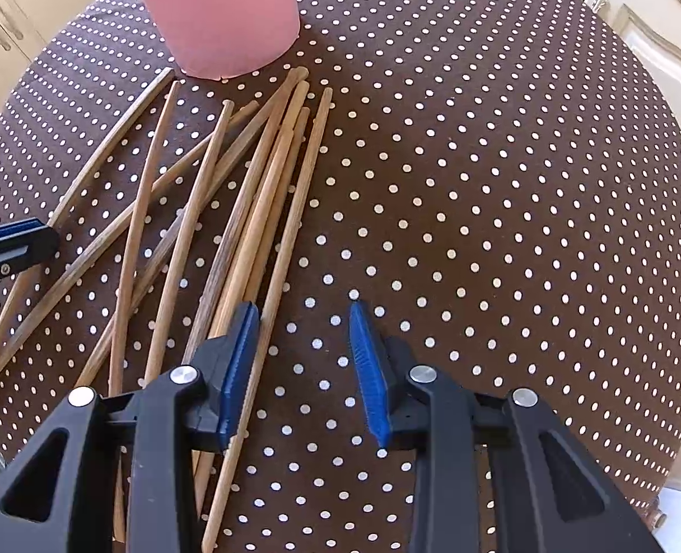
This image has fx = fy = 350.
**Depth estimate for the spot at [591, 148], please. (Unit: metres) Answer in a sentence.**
The spot at [591, 148] is at a depth of 0.138m.

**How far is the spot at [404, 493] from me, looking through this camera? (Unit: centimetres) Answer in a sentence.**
Seen from the camera, the spot at [404, 493] lies at a depth of 11.0cm.

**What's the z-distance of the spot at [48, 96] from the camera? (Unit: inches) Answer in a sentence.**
The spot at [48, 96] sits 5.8in from the camera.

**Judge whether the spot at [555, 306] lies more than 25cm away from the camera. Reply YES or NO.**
NO

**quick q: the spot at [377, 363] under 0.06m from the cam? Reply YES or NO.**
NO

